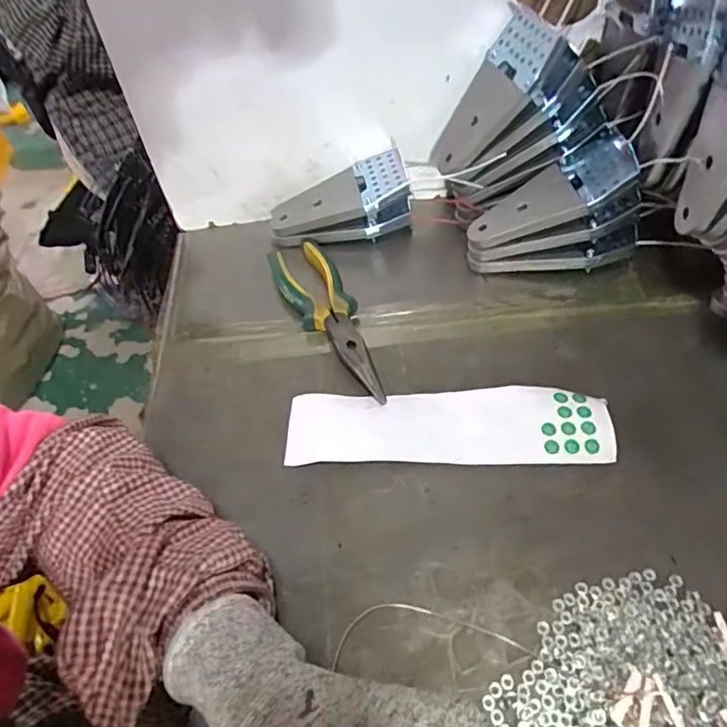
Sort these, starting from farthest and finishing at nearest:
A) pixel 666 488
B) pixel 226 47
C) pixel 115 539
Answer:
1. pixel 226 47
2. pixel 666 488
3. pixel 115 539

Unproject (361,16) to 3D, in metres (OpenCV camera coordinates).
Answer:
(-0.002, -0.332, 0.522)

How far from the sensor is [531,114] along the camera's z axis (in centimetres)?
44.2

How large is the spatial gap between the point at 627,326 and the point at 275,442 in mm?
293

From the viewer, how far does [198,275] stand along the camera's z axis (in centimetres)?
52.1

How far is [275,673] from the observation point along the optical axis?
0.704 feet

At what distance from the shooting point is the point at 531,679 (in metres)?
0.285

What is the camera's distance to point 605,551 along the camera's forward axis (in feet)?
1.065

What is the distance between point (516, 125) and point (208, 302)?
303 mm

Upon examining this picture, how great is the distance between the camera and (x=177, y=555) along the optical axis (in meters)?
0.248

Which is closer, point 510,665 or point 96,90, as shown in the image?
point 510,665

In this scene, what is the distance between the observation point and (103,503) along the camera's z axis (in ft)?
0.953

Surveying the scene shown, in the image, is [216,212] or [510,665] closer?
[510,665]

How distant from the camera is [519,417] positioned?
0.380 m

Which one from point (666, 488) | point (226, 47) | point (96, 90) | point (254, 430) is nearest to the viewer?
point (666, 488)

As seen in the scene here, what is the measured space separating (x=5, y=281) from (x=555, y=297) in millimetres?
1344

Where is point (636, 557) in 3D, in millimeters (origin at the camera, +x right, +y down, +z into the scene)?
(160, 114, 320)

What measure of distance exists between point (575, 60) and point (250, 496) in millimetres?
407

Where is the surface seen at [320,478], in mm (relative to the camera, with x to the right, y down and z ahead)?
(-29, 77, 368)

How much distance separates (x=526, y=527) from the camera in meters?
0.339

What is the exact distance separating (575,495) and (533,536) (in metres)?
0.040

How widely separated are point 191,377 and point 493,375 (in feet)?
0.781

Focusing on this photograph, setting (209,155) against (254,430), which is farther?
(209,155)
